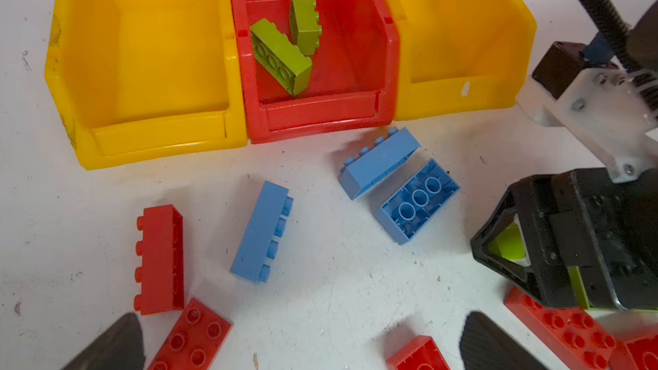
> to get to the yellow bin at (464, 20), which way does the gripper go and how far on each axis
Move the gripper 16.9 cm right, 4.5 cm up and 28.9 cm forward.
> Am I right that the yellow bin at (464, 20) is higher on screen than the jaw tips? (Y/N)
Y.
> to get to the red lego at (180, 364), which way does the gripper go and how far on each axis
Move the gripper 7.4 cm left, 11.6 cm down and 6.5 cm forward.
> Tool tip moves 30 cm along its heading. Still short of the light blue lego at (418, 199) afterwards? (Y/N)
N
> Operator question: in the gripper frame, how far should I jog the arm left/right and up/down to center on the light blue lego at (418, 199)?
The in-plane displacement from the gripper axis to the light blue lego at (418, 199) amounts to 9.6 cm right and 6.7 cm down.
